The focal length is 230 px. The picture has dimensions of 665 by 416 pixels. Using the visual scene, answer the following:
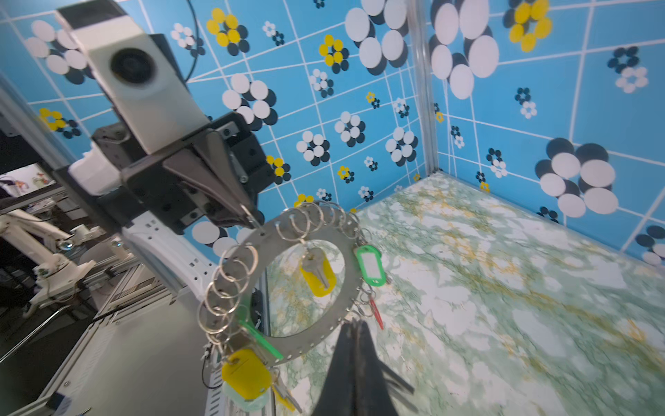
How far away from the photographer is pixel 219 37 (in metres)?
0.591

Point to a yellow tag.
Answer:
[319, 277]

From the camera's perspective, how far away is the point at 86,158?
0.354m

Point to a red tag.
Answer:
(376, 313)

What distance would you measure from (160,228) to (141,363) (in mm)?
374

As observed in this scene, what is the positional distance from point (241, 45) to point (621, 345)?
3.120 feet

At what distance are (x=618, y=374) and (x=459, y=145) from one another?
0.629 meters

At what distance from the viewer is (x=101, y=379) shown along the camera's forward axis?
0.563 meters

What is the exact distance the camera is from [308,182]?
81.4 centimetres

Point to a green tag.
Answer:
(371, 264)

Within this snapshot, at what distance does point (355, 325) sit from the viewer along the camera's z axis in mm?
87

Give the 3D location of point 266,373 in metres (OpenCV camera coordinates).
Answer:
(-0.061, 0.114, 0.165)

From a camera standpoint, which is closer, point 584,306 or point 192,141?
point 192,141

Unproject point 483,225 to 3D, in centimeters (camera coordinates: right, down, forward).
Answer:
(35.0, 5.7, 62.1)

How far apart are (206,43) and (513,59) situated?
0.745m

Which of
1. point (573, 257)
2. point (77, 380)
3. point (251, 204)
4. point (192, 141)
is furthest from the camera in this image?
point (77, 380)

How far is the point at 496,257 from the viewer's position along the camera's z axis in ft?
1.740

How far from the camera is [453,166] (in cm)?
87.0

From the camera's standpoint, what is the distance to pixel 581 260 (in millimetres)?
469

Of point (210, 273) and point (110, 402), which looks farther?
point (110, 402)
